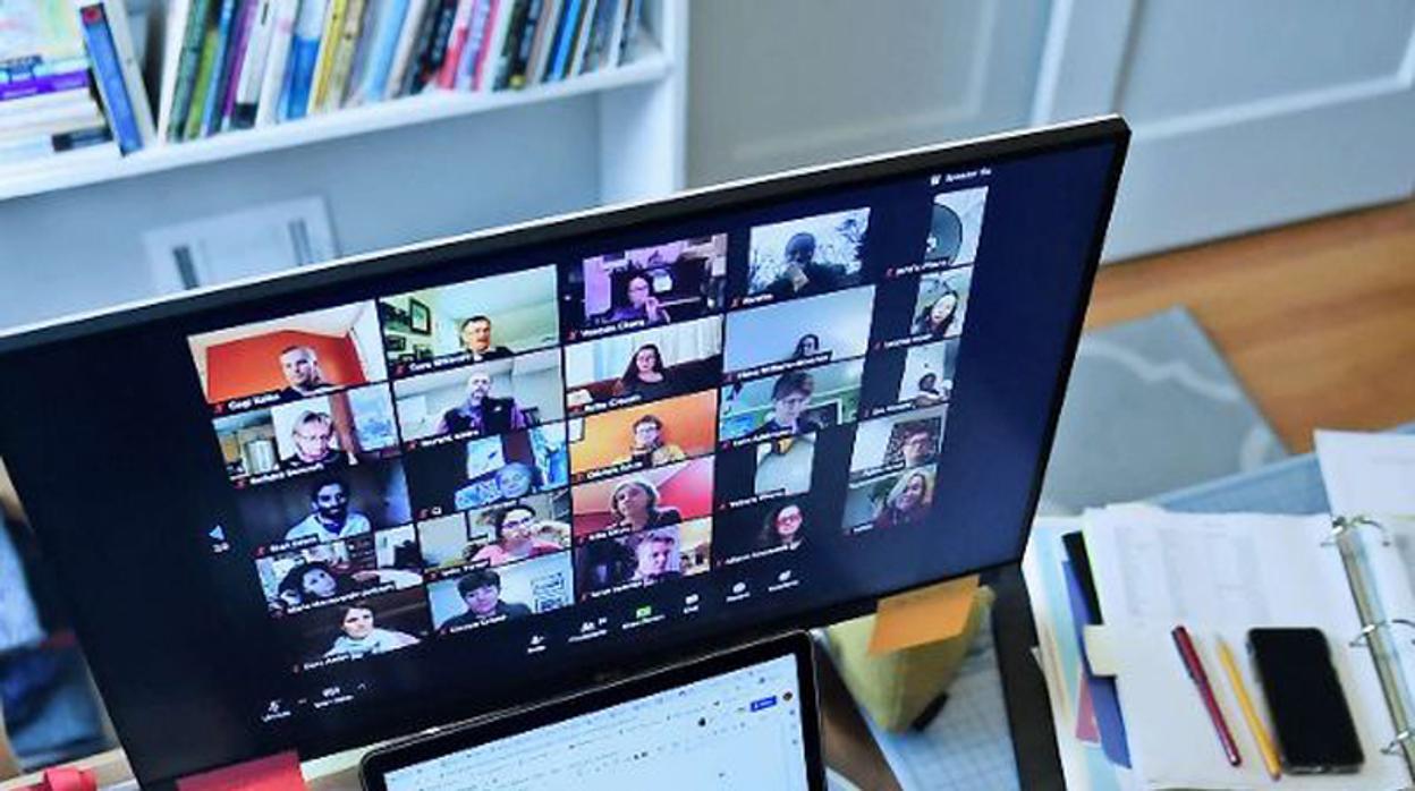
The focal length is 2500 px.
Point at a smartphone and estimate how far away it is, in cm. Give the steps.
Location: (1305, 700)
Edges: (1276, 629), (1335, 773)
Size in pixels = sqrt((1335 - 1276)^2 + (773 - 629)^2) = 156 px
True size ≈ 12.3 cm
Depth = focal length * true size / size in pixels = 2500 * 12.3 / 156 = 197.1 cm
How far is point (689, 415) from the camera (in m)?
1.690
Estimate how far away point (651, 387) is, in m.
1.664
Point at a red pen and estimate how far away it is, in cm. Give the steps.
Location: (1205, 692)
Edges: (1176, 627), (1237, 764)
Size in pixels = sqrt((1237 - 1176)^2 + (764 - 627)^2) = 150 px
True size ≈ 11.9 cm
Depth = focal length * true size / size in pixels = 2500 * 11.9 / 150 = 198.3 cm
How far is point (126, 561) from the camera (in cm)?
163.2
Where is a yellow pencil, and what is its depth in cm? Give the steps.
Location: (1250, 711)
Edges: (1219, 638), (1278, 779)
Size in pixels = sqrt((1278 - 1219)^2 + (779 - 638)^2) = 153 px
True size ≈ 11.9 cm
Depth = focal length * true size / size in pixels = 2500 * 11.9 / 153 = 194.4 cm
